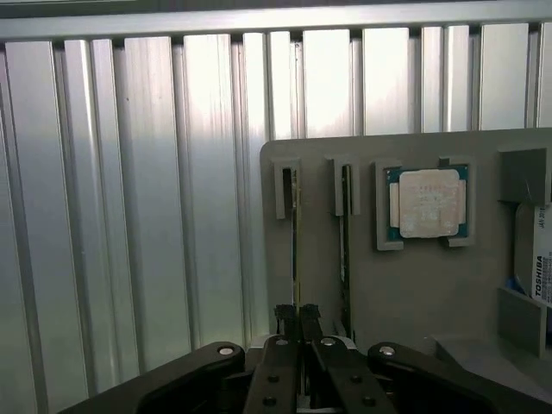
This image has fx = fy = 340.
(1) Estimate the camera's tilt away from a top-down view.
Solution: around 5°
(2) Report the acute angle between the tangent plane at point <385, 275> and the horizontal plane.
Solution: around 1°
